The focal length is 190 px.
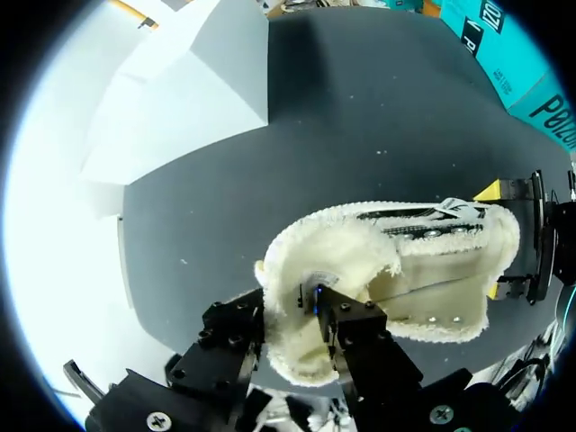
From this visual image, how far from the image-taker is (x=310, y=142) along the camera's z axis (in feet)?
0.634

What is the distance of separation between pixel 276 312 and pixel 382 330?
2.10 inches

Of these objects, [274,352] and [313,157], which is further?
[313,157]

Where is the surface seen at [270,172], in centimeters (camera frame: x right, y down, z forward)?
(-2.5, -5.4, 20.6)

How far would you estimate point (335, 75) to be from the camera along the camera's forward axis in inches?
7.24

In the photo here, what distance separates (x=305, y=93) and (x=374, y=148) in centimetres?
10.9

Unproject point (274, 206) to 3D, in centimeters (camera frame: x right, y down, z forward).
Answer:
(-2.1, -1.6, 20.4)

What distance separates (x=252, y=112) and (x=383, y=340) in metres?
0.214

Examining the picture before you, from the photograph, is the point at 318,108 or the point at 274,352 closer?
the point at 274,352

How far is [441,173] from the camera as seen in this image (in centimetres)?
15.2

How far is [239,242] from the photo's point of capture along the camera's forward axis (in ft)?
0.708

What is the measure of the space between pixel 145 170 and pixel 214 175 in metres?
0.176

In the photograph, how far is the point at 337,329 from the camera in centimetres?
7.0

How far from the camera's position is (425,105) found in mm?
153

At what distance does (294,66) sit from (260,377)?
1.482 ft

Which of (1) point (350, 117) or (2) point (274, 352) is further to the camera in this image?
(1) point (350, 117)

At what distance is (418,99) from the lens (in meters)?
0.155

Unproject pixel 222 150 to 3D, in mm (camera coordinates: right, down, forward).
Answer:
(-92, -92, 225)

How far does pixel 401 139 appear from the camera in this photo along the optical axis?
0.542 ft

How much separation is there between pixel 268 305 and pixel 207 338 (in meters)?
0.037

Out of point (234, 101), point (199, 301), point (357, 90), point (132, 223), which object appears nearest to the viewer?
point (234, 101)

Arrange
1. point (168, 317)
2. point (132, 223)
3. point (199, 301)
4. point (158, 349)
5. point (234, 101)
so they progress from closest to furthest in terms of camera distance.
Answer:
point (234, 101), point (199, 301), point (168, 317), point (132, 223), point (158, 349)

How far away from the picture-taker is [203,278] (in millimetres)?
233
